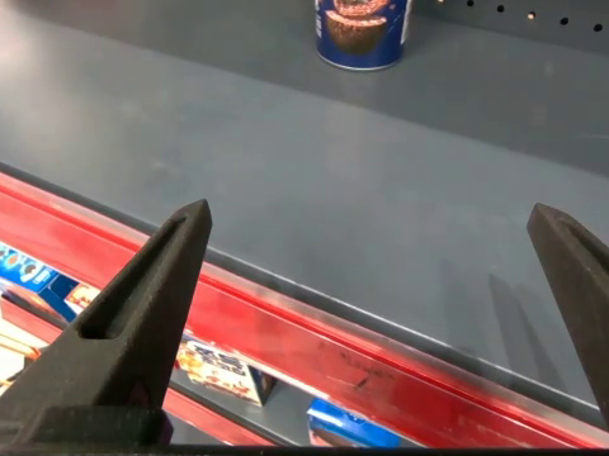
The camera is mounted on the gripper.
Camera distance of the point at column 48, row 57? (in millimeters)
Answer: ~297 millimetres.
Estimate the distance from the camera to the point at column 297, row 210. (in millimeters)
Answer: ~200 millimetres.
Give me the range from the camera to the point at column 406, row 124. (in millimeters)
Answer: ~233 millimetres.
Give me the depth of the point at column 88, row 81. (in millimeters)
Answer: ~273 millimetres.
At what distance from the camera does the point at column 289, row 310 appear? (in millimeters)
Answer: ~176 millimetres.
